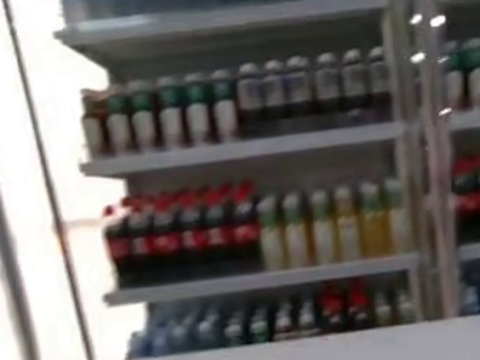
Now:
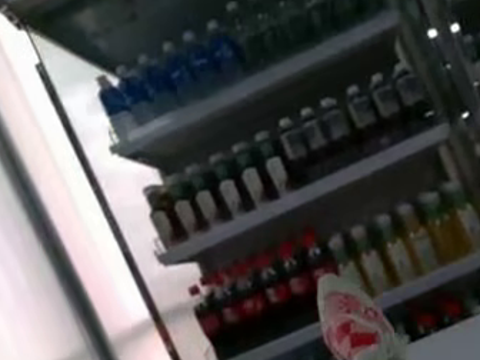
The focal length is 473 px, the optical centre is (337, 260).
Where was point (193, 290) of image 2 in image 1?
[108, 210]
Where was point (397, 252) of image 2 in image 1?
[324, 232]
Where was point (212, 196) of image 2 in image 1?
[152, 120]
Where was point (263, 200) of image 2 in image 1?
[205, 141]
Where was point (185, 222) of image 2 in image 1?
[117, 137]
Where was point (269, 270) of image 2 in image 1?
[194, 213]
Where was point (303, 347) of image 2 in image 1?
[210, 298]
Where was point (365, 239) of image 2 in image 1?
[296, 210]
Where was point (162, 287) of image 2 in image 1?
[73, 196]
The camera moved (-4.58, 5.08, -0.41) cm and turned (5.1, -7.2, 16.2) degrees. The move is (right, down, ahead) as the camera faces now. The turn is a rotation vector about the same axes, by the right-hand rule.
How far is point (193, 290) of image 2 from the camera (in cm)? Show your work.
Same point in image 1: (108, 210)
Lens distortion: small
With the camera's turn undone = (108, 210) rotated by (-5.1, 7.2, -16.2) degrees = (178, 308)
Parallax in y = 308 − 290 = 18 px
Pixels from centre = 308 − 260 = 48 px
Depth = (focal length × move down − pixels from centre × move ahead) / parallax = (473 × 5.08 − 48 × (-0.41)) / 18 = (2402.84 − (-19.68)) / 18 = 2422.52 / 18 = 134.6 cm
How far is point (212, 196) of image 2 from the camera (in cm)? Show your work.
Same point in image 1: (152, 120)
Lens distortion: small
With the camera's turn undone = (152, 120) rotated by (-5.1, 7.2, -16.2) degrees = (196, 214)
Parallax in y = 214 − 196 = 18 px
Pixels from centre = 214 − 260 = -46 px
Depth = (focal length × move down − pixels from centre × move ahead) / parallax = (473 × 5.08 − (-46) × (-0.41)) / 18 = (2402.84 − 18.86) / 18 = 2383.98 / 18 = 132.4 cm
